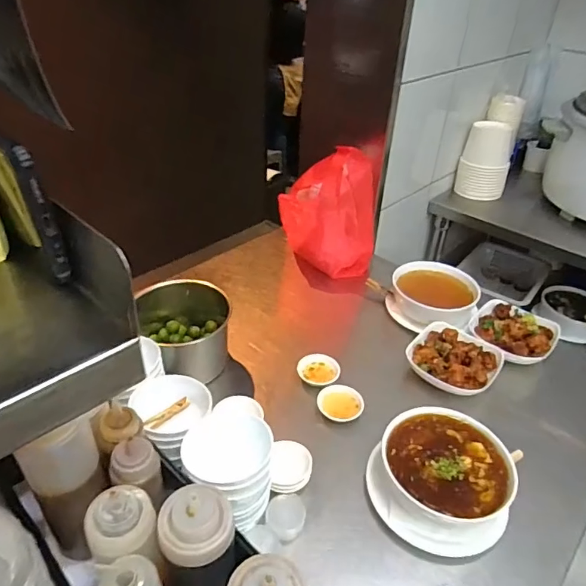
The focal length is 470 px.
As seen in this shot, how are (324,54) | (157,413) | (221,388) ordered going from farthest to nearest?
(324,54) → (221,388) → (157,413)

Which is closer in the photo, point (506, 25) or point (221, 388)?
point (221, 388)

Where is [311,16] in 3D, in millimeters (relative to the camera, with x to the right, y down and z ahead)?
(39, -594, 1018)

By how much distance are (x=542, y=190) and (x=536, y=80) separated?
0.35 meters

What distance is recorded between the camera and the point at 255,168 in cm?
266.0

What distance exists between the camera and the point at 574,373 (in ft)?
2.79

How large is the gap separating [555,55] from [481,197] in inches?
21.32

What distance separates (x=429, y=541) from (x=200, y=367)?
42.7 cm

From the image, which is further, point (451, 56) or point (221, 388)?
point (451, 56)

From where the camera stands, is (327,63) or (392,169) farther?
(392,169)

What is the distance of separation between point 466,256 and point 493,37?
2.161 ft

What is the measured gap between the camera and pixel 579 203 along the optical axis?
1.27 meters

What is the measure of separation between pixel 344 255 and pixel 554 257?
77.8 cm

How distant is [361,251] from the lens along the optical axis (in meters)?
1.08

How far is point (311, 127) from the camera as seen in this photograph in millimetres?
1110

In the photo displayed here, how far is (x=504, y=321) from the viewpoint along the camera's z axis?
906 millimetres

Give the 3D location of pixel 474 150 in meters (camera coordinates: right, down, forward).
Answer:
(0.517, -0.408, 1.352)

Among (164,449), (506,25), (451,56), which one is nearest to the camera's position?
(164,449)

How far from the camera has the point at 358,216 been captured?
1.03 metres

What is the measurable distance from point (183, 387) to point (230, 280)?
0.40 meters

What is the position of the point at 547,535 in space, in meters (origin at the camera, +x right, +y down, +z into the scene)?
(0.326, 0.311, 0.608)

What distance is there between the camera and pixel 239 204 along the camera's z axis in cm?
264.7

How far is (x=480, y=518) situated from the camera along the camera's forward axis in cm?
57.4
